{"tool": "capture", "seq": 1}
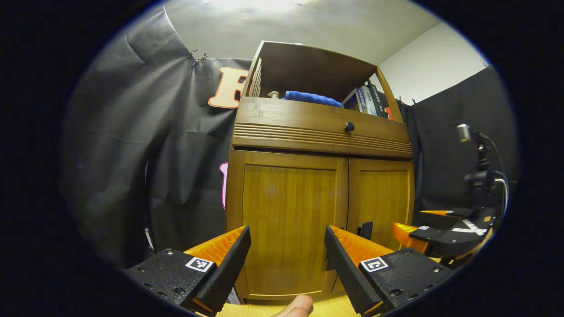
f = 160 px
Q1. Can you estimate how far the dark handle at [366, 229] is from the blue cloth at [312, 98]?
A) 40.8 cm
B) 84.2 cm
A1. A

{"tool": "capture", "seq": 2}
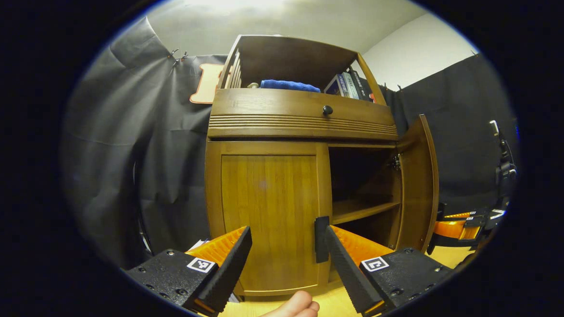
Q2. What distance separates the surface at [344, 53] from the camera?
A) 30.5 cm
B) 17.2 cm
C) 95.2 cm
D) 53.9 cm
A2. D

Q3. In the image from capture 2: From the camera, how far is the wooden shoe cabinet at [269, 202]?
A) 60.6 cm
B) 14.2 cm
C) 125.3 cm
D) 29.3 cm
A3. D

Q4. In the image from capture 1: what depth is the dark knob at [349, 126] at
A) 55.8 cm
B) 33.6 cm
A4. B

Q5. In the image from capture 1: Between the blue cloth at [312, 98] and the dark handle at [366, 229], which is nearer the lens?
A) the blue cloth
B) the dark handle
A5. B

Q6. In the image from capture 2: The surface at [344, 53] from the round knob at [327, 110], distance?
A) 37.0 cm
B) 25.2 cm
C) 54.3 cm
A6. C

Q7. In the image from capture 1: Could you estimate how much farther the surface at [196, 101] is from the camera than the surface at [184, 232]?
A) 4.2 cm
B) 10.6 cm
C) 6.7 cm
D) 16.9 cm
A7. D

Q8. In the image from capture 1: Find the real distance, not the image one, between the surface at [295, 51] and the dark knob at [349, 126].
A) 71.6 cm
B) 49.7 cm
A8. B

